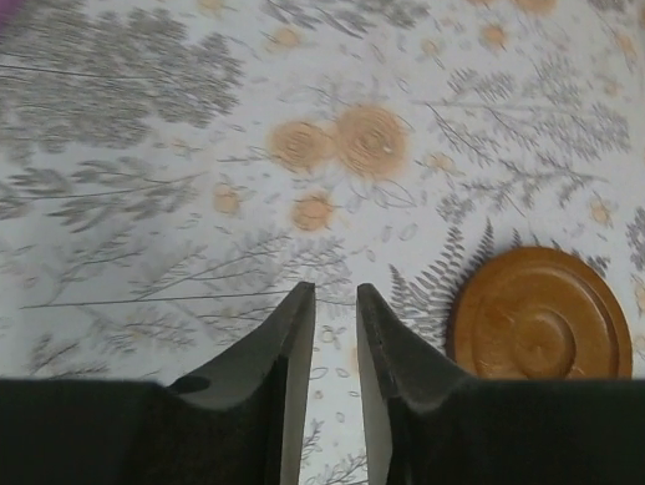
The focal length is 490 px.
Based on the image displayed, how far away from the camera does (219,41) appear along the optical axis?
0.890 feet

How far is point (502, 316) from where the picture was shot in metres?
0.259

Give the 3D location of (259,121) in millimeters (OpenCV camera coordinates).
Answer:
(-34, -66, 265)

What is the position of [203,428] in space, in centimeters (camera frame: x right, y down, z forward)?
(-1.0, 1.6, 4.2)

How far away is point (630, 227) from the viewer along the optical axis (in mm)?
294

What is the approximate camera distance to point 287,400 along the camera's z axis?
75 mm

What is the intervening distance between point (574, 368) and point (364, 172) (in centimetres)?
15.9

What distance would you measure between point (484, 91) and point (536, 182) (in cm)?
6.5

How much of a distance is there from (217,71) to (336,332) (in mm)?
155

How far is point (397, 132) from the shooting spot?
279mm

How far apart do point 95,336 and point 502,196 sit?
23.0 centimetres

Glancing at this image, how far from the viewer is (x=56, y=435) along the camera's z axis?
3.2 centimetres

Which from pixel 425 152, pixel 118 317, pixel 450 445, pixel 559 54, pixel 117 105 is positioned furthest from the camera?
pixel 559 54

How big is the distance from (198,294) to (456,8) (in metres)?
0.240

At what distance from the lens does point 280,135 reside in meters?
0.266

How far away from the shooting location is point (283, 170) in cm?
26.2

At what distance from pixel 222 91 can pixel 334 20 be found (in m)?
0.083

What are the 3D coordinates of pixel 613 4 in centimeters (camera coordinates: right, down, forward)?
(21.0, -17.2, 33.3)

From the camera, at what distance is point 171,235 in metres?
0.244

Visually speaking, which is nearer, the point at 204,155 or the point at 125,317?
the point at 125,317

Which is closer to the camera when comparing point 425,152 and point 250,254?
point 250,254

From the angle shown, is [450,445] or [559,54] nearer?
[450,445]

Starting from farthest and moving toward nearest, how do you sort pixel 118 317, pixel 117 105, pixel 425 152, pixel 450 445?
pixel 425 152
pixel 117 105
pixel 118 317
pixel 450 445
